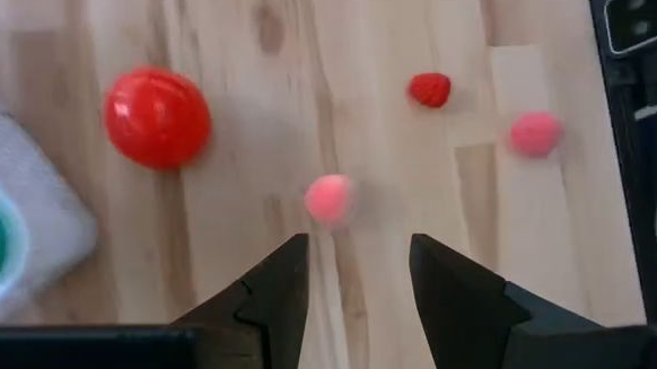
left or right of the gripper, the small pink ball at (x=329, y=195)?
left
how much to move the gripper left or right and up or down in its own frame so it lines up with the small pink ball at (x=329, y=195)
13 millimeters left, 22 millimeters down
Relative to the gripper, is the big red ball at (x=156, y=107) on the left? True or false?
true
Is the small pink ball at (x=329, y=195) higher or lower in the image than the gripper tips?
higher
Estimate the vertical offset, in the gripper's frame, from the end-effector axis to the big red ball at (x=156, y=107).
31 millimeters up
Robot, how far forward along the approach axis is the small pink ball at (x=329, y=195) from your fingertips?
about 106 millimeters
